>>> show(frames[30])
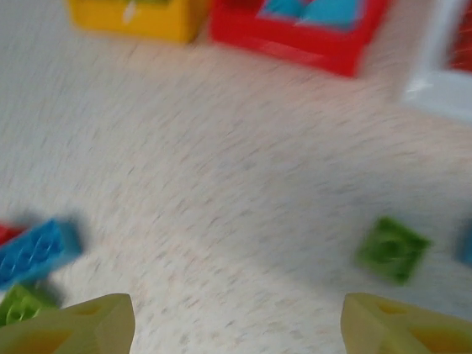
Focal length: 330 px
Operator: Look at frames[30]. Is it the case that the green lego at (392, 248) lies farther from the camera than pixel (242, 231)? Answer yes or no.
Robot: no
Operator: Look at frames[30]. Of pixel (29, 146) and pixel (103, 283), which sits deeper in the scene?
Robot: pixel (29, 146)
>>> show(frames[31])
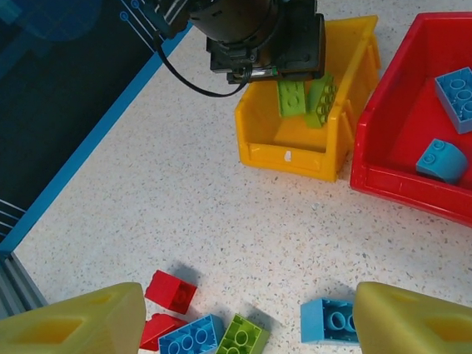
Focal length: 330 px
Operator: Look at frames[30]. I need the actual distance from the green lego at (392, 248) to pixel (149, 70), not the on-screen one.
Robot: 0.249 m
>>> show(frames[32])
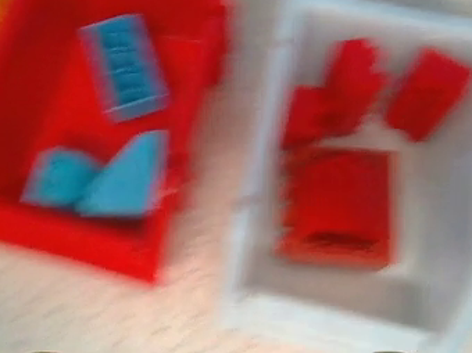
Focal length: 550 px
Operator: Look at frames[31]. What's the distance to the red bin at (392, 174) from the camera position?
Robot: 0.277 m
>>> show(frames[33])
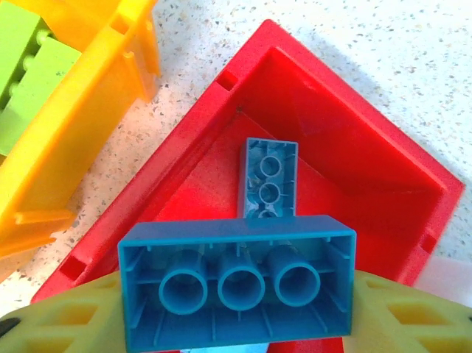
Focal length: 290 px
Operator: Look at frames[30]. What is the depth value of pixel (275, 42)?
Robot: 0.243 m
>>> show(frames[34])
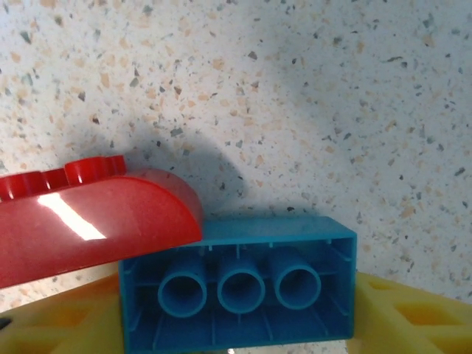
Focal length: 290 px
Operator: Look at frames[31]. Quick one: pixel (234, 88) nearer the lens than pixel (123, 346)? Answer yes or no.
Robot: no
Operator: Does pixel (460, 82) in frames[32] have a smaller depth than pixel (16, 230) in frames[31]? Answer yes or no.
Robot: yes
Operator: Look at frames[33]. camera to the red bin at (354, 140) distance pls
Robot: 0.141 m
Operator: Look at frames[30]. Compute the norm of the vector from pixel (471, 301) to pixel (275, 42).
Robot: 0.213 m
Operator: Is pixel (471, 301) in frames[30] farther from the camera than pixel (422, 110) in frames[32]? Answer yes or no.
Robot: no
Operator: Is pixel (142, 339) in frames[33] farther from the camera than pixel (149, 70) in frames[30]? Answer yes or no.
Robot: no
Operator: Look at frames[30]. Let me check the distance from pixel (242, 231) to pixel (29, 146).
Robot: 0.221 m
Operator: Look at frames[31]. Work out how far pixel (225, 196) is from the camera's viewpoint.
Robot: 0.413 m
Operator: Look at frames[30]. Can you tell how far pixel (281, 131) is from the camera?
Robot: 0.259 m
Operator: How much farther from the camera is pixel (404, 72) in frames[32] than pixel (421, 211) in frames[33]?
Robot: 0.180 m
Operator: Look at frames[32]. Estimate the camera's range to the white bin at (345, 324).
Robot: 0.270 m
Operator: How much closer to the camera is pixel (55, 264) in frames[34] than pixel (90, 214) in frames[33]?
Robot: 0.109 m
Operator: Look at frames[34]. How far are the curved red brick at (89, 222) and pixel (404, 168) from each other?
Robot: 0.102 m
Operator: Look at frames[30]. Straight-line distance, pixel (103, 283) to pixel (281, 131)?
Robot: 0.180 m
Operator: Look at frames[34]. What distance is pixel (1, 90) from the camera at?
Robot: 0.088 m
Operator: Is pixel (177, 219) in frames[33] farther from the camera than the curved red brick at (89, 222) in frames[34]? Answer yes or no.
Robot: yes
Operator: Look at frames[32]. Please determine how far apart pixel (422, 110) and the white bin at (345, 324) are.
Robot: 0.130 m
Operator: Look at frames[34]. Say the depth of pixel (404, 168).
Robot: 0.103 m
